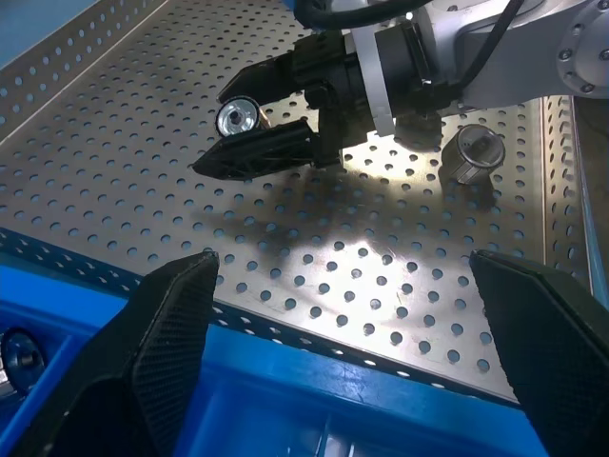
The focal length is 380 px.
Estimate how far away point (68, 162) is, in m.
0.287
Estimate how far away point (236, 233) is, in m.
0.244
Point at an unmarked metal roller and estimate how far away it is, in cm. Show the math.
Pixel: (474, 152)
Endpoints: (451, 176), (494, 133)
Size in the image = √((494 - 451)² + (176 - 133)²) = 61 px
Physical size ≈ 4.1 cm
Depth = focal length · physical size / size in the image = 380 · 4.1 / 61 = 25.5 cm
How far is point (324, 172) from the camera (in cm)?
27.3
